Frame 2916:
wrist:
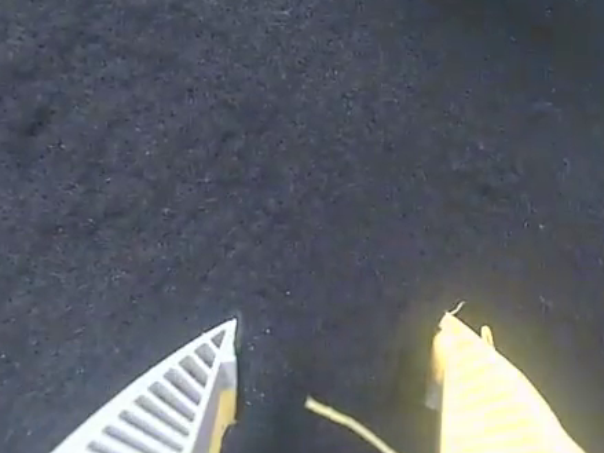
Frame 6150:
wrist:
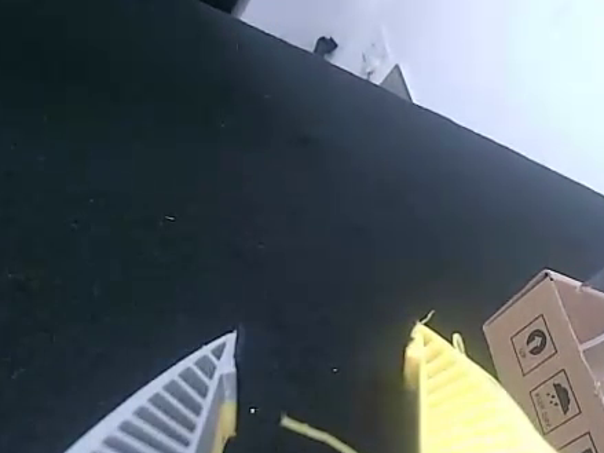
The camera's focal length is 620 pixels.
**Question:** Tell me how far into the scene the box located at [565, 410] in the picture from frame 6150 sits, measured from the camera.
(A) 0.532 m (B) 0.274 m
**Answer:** (B) 0.274 m

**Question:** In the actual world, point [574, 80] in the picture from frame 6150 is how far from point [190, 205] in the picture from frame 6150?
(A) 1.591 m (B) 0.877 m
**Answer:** (B) 0.877 m

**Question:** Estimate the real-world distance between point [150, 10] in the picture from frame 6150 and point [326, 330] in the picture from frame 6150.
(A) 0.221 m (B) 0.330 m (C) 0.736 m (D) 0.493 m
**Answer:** (A) 0.221 m

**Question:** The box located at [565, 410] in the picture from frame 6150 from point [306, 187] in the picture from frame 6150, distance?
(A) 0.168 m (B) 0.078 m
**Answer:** (A) 0.168 m

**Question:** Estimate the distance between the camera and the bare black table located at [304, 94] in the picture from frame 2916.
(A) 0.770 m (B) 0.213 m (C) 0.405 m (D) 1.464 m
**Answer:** (B) 0.213 m

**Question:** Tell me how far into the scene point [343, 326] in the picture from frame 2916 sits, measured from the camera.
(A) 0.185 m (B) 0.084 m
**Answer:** (A) 0.185 m

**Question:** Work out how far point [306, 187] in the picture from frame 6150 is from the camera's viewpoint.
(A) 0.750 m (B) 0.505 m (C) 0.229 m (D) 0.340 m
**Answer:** (D) 0.340 m

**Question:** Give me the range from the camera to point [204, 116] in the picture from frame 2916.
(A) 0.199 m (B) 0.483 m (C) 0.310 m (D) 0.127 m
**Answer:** (A) 0.199 m

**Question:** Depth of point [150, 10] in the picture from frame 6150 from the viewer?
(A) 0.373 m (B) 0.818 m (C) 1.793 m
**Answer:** (A) 0.373 m

